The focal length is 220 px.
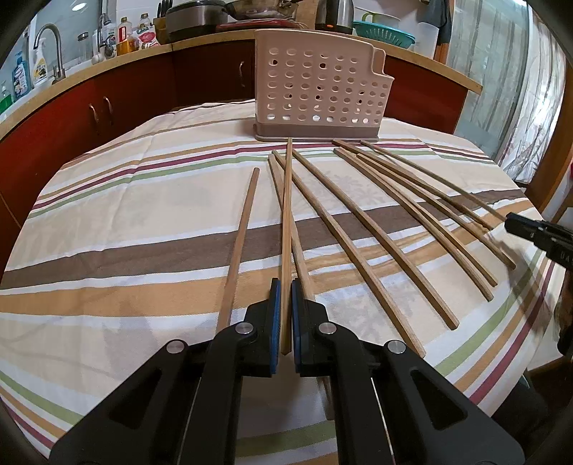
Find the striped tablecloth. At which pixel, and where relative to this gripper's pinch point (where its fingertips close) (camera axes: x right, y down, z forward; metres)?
[143,214], offset (-0.132, -0.050, 0.041)

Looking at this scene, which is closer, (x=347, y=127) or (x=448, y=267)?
(x=448, y=267)

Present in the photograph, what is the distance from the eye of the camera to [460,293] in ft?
0.44

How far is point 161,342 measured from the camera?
10.4 cm

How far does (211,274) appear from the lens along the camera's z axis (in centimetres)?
13.9

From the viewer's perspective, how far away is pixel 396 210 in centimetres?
19.4

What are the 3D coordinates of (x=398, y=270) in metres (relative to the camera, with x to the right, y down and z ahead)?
(0.083, 0.030, 0.150)

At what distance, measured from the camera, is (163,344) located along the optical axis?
104 mm

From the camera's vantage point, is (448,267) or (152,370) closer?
(152,370)

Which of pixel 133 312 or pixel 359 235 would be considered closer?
pixel 133 312

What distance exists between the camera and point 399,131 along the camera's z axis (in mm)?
337

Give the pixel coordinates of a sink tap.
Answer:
(59,55)

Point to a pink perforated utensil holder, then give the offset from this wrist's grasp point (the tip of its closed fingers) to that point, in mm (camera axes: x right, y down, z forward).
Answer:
[318,89], offset (37, -203, 92)

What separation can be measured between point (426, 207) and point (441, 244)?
0.05 meters

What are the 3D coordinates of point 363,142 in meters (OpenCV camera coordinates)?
(0.108, -0.125, 0.282)

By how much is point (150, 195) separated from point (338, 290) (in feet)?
0.63

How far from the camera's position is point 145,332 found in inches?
4.19

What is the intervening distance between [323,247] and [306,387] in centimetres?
9.7

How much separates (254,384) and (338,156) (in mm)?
246

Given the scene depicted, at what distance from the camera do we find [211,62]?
0.60m
